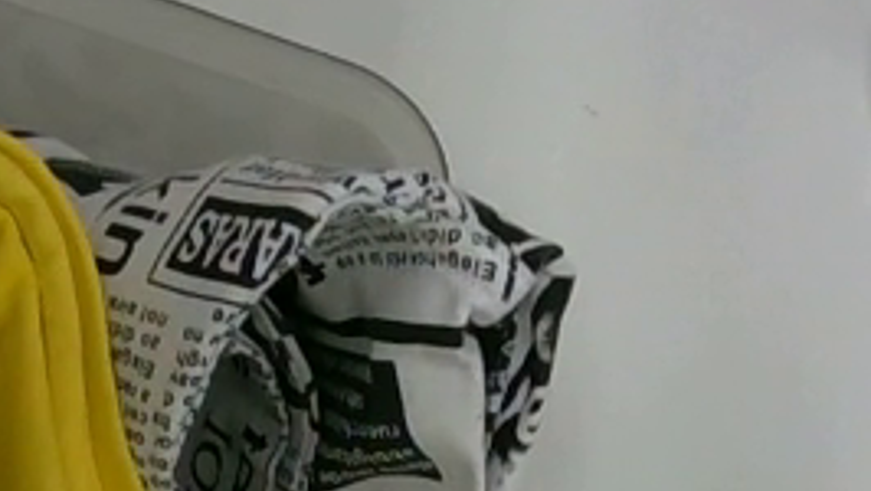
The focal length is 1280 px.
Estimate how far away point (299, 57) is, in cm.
39.7
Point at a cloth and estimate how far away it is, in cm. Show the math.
Location: (335, 338)
Edge pixels: (140, 463), (556, 334)
Size in the image = sqrt((556 - 140)^2 + (463 - 334)^2) = 436 px
True size: about 9.7 cm
Depth = focal length * true size / size in the image = 1280 * 9.7 / 436 = 28.5 cm
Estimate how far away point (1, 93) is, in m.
0.426
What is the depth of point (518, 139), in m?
0.507
